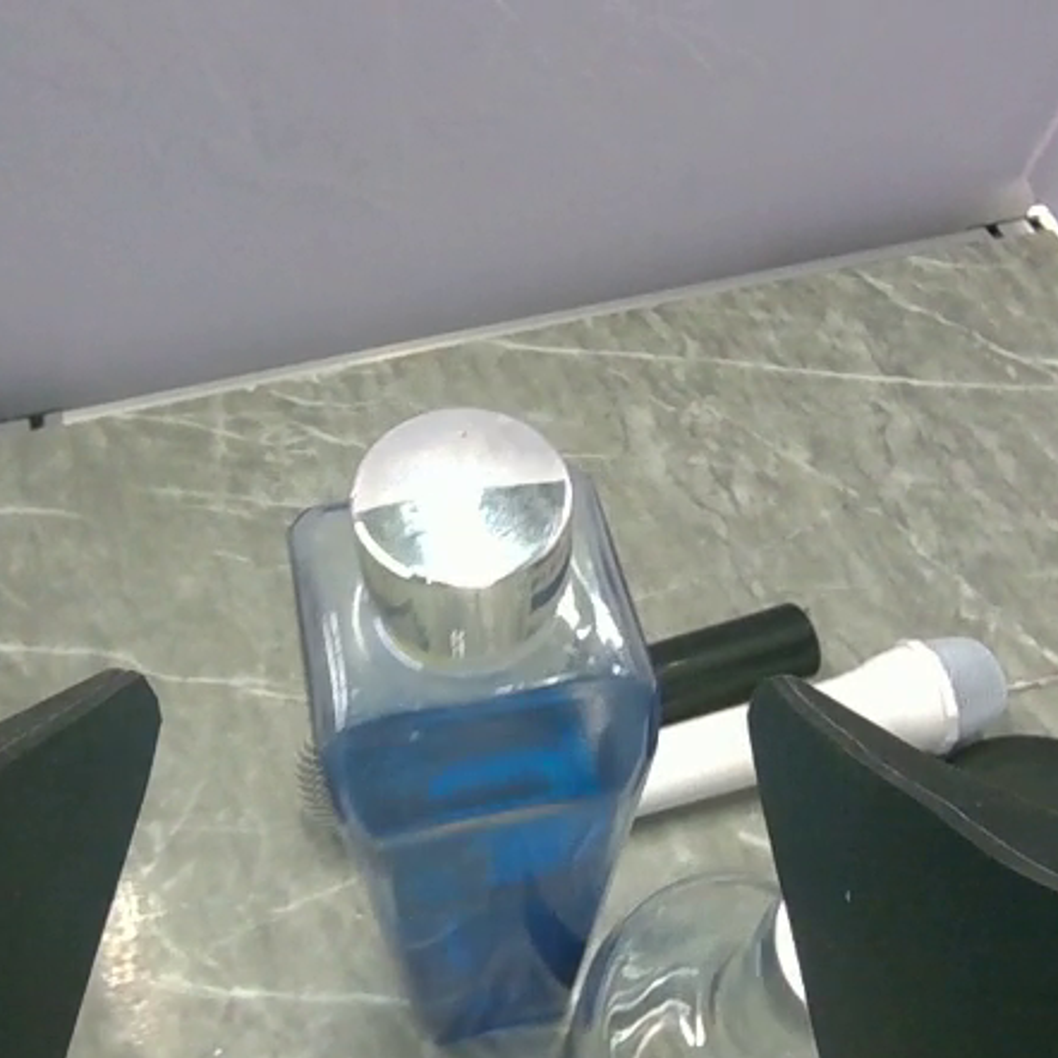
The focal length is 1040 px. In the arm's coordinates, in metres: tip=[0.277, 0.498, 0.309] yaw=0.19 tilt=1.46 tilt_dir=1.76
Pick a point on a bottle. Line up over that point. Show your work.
Bottle: pixel (470, 635)
Spot straight below the gripper: (459, 823)
Error right in the picture ≈ 0.002 m
Error up in the picture ≈ 0.013 m
Picture right, in the arm's axes = (cos(yaw), sin(yaw)) = (cos(0.19), sin(0.19)) = (0.982, 0.189)
Picture up, in the arm's axes = (-sin(yaw), cos(yaw)) = (-0.189, 0.982)
Move = error right × picture right + error up × picture up = 0.002 × (0.982, 0.189) + 0.013 × (-0.189, 0.982) = (0.000, 0.013) m
Goal = tip + move = (0.277, 0.498) + (0.000, 0.013) = (0.277, 0.511) m
Length of the move = √(0.000² + 0.013²) = 0.013 m
Lined up to begin with (within 0.02 m)? 0.013 < 0.02, so yes
